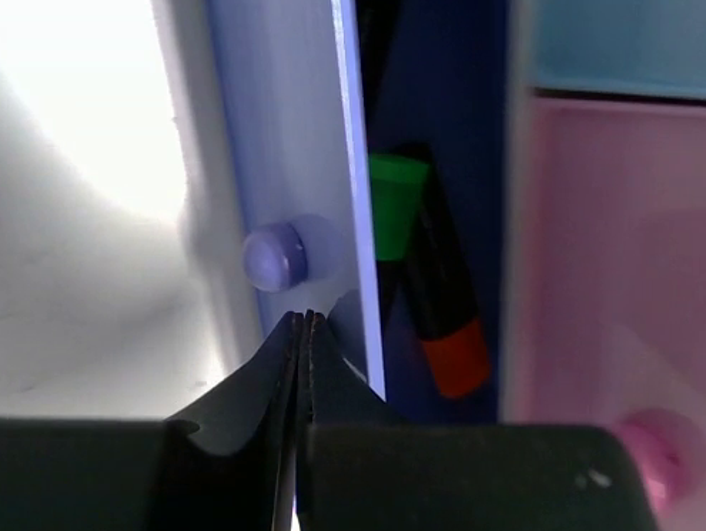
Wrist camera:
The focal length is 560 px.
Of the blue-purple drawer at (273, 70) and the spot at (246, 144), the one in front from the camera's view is the blue-purple drawer at (273, 70).
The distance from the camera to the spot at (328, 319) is 14.1 cm.
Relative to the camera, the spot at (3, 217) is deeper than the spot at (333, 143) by 2.9 cm.
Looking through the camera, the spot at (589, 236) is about 11.4 cm away.
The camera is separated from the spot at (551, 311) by 12.8 cm.
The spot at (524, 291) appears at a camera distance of 13.3 cm.
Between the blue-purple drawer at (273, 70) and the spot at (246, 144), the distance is 3.5 cm.
